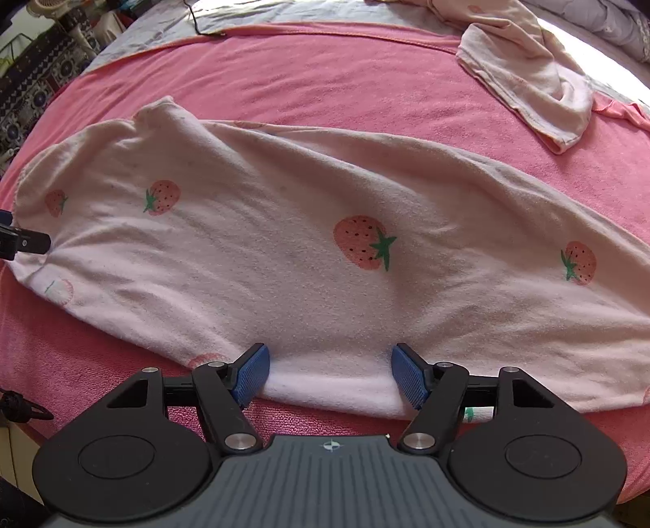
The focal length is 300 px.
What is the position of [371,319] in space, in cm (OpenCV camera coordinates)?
(2.0, 1.8, 15.2)

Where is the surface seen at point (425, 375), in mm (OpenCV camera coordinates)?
(32, 31, 97)

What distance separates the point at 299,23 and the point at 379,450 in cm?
42.7

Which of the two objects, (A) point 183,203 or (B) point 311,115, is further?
(B) point 311,115

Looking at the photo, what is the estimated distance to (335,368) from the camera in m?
0.145

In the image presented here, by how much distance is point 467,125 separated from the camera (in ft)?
0.683

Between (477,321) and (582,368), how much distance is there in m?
0.080

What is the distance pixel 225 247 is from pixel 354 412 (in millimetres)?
112

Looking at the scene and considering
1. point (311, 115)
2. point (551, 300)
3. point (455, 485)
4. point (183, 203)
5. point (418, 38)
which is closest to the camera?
point (455, 485)

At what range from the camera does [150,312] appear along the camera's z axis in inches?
5.94

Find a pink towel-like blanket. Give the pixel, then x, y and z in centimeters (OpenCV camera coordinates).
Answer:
(325, 68), at (-0.7, -20.6, 24.0)

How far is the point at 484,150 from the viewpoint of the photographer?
0.199 m

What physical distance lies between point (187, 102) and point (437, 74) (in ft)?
0.811

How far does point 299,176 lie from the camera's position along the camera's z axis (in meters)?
0.173

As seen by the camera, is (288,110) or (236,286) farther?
(288,110)

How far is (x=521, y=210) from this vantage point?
0.156 metres

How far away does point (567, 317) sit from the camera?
0.140m

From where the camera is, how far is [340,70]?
9.36 inches
